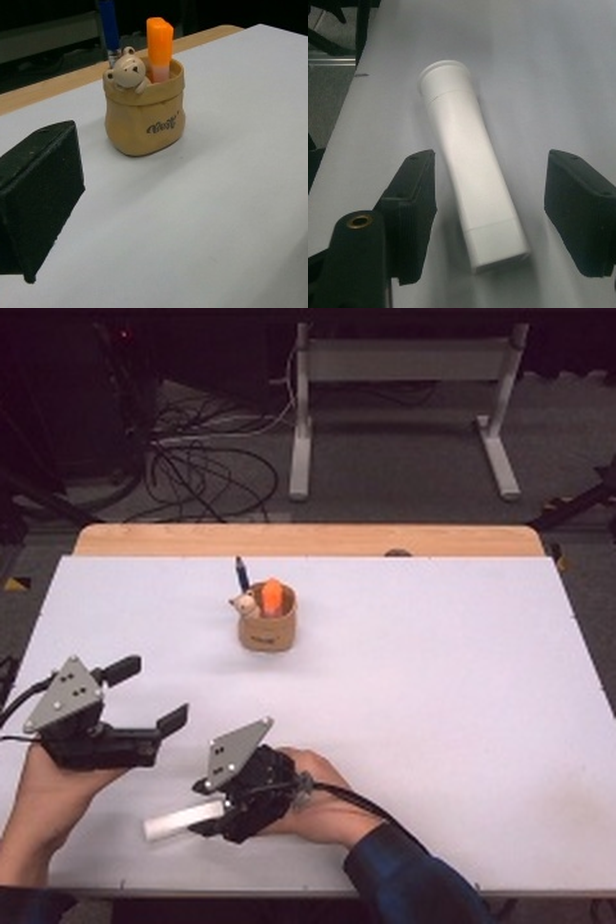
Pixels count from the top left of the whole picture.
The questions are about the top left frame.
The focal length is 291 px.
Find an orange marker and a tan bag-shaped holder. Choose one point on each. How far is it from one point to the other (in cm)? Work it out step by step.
Orange marker: pixel (159, 44), depth ≈ 24.7 cm
Tan bag-shaped holder: pixel (144, 119), depth ≈ 27.0 cm
Gap across the image ≈ 6.3 cm
Depth gap = 27.0 − 24.7 = 2.3 cm
Total distance = √(gap across the image² + depth gap²) = √(6.3² + 2.3²) = 6.7 cm
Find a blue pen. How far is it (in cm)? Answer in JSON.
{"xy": [109, 21], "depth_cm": 22.9}
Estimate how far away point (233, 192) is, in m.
0.26
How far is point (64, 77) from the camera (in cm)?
48.2
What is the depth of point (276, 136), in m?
0.33
